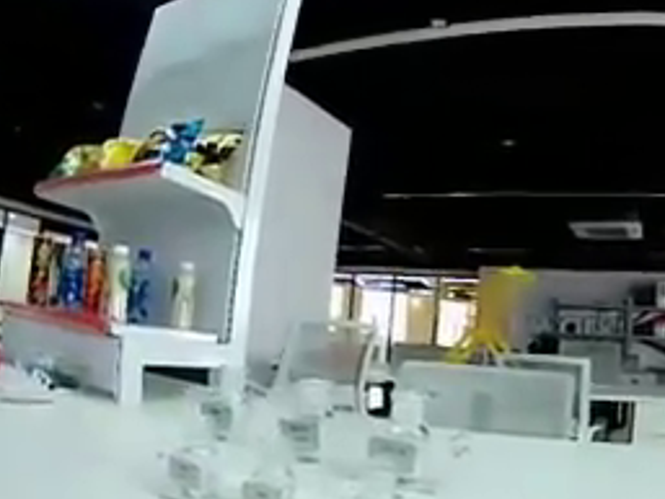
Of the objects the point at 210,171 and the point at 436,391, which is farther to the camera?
the point at 210,171

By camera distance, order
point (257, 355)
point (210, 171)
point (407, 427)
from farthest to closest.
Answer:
point (257, 355)
point (210, 171)
point (407, 427)

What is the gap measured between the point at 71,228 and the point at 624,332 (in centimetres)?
620.5

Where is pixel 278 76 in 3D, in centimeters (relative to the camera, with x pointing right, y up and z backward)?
(-16.9, 50.4, -154.0)

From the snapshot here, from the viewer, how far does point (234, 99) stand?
1.537 meters

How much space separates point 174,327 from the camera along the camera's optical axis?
137.4 centimetres

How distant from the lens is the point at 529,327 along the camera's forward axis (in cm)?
556.1

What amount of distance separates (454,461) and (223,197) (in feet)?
3.349

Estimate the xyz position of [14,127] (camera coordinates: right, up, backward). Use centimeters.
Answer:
(-351.3, 129.3, -511.4)

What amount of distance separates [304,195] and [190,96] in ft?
6.873

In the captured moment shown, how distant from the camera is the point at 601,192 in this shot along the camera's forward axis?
4.879 meters

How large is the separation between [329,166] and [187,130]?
2729 millimetres

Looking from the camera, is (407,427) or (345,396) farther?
(345,396)

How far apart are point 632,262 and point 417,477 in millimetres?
5751

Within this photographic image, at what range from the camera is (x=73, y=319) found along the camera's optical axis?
117.5 centimetres

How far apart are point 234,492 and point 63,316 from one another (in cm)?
88.3

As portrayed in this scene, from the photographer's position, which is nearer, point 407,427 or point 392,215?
point 407,427

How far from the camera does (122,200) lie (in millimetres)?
1428

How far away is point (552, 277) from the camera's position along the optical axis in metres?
5.865

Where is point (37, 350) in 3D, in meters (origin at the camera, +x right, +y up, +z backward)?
(-0.797, -0.259, -1.289)

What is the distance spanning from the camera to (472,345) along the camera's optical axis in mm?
2763

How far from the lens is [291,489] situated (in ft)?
1.639

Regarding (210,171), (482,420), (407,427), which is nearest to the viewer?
(407,427)
